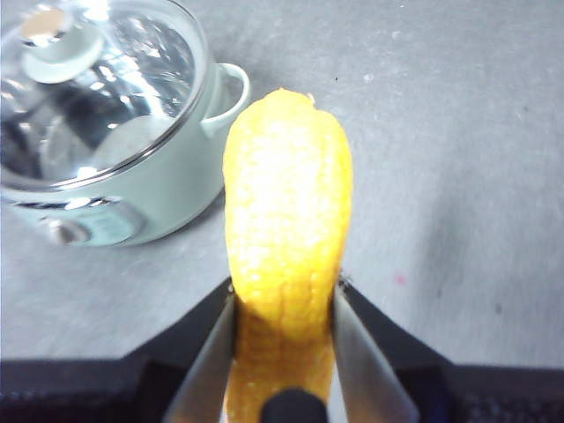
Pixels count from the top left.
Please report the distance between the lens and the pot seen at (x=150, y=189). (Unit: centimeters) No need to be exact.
35
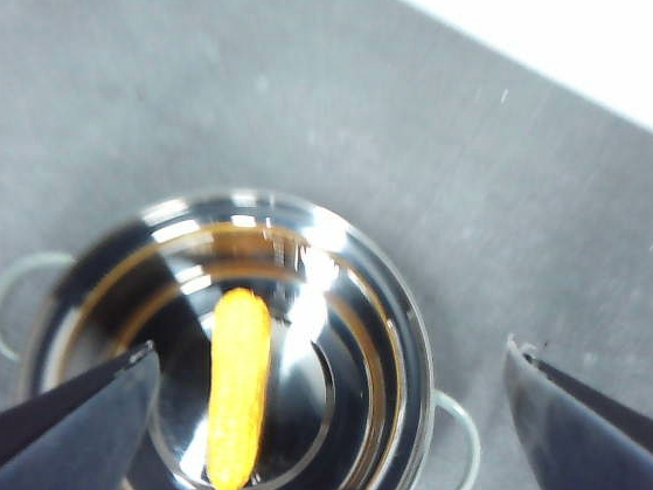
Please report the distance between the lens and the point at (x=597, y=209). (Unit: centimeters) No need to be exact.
52
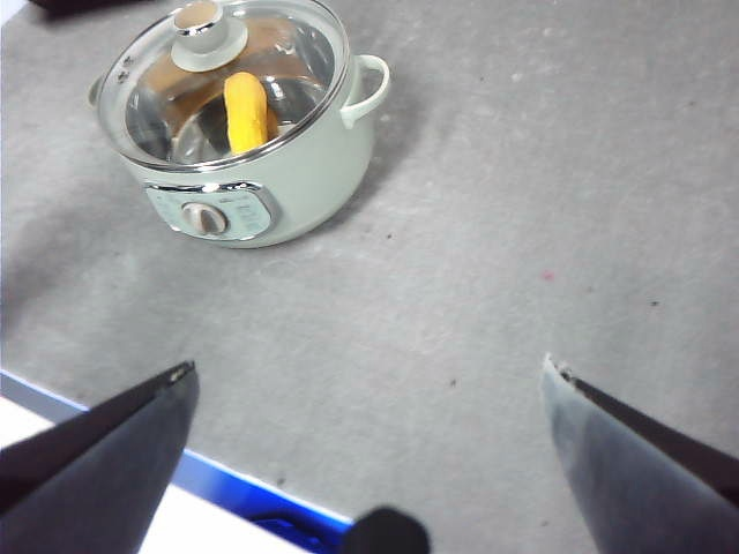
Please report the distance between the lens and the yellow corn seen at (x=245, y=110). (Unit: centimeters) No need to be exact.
53
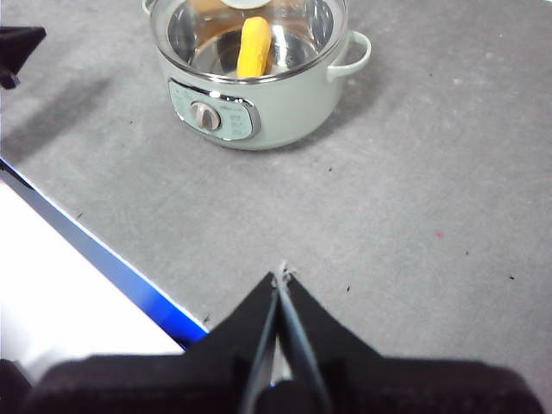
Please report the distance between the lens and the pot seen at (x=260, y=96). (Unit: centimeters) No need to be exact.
44
